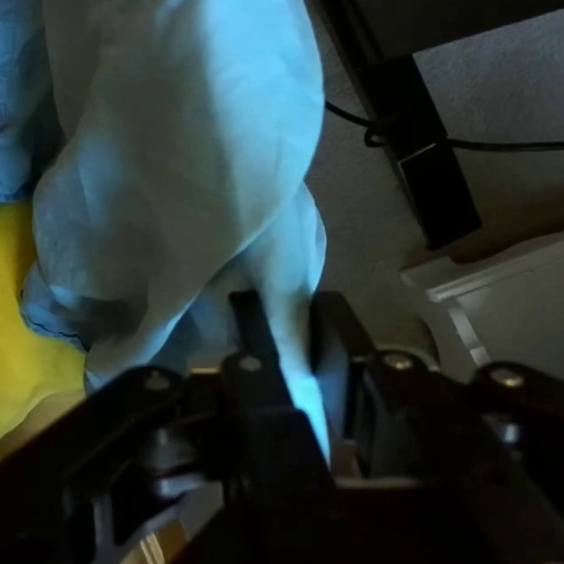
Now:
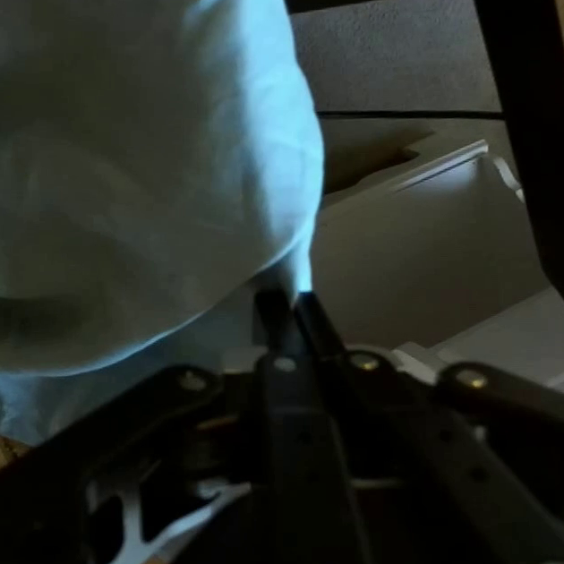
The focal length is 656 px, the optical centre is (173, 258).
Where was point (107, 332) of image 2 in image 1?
[142, 336]
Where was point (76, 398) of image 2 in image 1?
hidden
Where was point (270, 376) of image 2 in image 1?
on the gripper
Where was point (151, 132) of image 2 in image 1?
[154, 137]
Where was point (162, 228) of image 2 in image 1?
[169, 231]
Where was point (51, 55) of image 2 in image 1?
[94, 75]
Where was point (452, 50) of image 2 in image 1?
out of view
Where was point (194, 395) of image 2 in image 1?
on the gripper
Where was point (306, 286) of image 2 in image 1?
[290, 288]
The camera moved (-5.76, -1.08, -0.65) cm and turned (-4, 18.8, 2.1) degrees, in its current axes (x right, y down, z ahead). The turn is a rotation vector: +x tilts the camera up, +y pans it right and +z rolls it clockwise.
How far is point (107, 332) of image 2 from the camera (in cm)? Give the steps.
Match in image 1: (142, 336)
Lens distortion: small
Without the rotation = (142, 336) rotated by (4, -18.8, -2.1) degrees = (-82, 299)
Disparity in x = -82 - 107 = -189 px
Pixels from centre = -82 - 173 = -255 px
Depth = (focal length · move right - pixels from centre · move ahead) / disparity = (656 · (-5.76) - (-255) · (-0.65)) / (-189) = (-3778.56 - 165.75) / (-189) = -3944.31 / (-189) = 20.9 cm
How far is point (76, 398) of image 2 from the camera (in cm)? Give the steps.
Match in image 1: hidden, so can't triangulate
Estimated depth ≈ 26.3 cm
